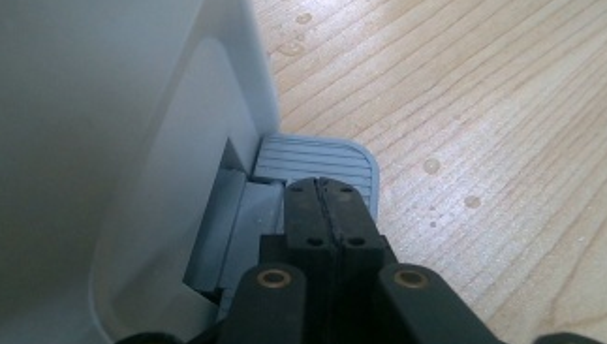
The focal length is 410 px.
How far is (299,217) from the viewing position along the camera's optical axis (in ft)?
0.270

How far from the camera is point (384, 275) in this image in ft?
0.222

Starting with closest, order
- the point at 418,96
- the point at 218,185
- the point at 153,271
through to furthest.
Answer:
the point at 153,271, the point at 218,185, the point at 418,96

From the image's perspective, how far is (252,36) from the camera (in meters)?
0.094

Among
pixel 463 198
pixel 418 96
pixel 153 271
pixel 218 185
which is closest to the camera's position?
pixel 153 271

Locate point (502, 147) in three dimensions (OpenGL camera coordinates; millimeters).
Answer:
(63, 8, -134)

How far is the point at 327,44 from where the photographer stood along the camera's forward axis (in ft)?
0.553

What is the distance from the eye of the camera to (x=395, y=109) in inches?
5.78

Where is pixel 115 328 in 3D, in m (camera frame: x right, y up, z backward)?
(-0.028, -0.024, -0.059)

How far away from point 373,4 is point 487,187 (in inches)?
3.73

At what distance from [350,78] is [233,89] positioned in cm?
7.1

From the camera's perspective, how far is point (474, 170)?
13.0cm

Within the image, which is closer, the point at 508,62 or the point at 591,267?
the point at 591,267

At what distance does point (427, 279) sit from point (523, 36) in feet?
0.421

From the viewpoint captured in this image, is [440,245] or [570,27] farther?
[570,27]

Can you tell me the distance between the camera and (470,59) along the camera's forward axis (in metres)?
0.155

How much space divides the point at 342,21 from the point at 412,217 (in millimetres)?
93

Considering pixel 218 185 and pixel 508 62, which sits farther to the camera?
pixel 508 62

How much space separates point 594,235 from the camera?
115 millimetres

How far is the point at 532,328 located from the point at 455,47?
102 mm

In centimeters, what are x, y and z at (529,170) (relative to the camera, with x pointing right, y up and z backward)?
(6.8, 0.0, -12.8)

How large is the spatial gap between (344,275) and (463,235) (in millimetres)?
60

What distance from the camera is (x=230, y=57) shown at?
91mm
